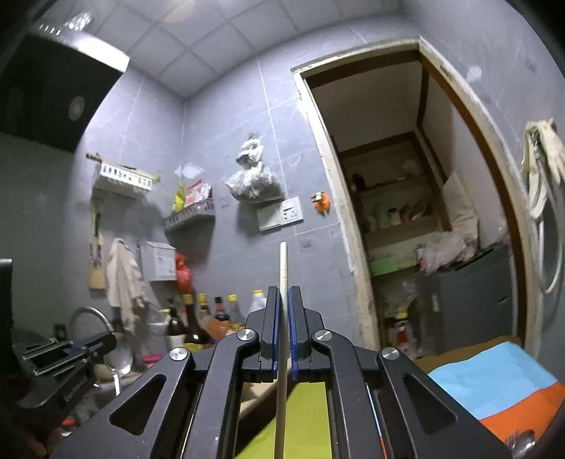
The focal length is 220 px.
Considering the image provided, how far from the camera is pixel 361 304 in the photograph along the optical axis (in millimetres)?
638

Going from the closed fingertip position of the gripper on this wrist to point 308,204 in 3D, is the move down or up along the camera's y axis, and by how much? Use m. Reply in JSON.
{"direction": "up", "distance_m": 0.145}

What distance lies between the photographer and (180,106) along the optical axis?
3.800 ft

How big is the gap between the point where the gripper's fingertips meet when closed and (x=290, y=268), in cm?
62.2

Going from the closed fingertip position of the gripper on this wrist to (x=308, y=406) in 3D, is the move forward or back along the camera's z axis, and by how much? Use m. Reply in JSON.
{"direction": "forward", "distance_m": 0.183}

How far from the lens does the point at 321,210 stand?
714 mm

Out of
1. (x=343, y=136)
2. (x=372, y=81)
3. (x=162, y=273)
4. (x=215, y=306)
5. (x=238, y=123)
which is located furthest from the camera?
(x=343, y=136)

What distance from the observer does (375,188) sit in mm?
1846

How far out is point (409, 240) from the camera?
5.590ft

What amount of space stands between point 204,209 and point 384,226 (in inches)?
61.49

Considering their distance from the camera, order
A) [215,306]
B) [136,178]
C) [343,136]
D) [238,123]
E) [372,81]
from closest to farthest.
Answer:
[136,178], [215,306], [238,123], [372,81], [343,136]

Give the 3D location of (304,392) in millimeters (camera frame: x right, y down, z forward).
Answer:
(51, 336, 377)

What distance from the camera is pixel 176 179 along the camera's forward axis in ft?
3.446

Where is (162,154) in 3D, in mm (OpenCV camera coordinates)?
(-630, -433, 978)

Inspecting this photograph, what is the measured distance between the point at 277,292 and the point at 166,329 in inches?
32.61

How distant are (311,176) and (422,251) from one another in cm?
139.4

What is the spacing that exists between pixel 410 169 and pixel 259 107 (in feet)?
5.052

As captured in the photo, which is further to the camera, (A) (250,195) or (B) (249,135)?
(B) (249,135)

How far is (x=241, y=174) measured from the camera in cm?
78.0

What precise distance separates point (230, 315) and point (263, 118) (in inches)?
34.02

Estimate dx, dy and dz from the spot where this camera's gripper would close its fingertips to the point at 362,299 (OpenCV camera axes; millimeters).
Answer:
(262, 169, 511)

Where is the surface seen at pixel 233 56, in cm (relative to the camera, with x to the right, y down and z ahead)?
(-28.7, -110.5, 97.4)

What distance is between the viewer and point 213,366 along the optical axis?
61mm

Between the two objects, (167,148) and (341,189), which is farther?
(167,148)

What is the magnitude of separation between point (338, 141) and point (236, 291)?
5.793ft

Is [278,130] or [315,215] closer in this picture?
[315,215]

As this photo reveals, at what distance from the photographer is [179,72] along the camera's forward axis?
983 mm
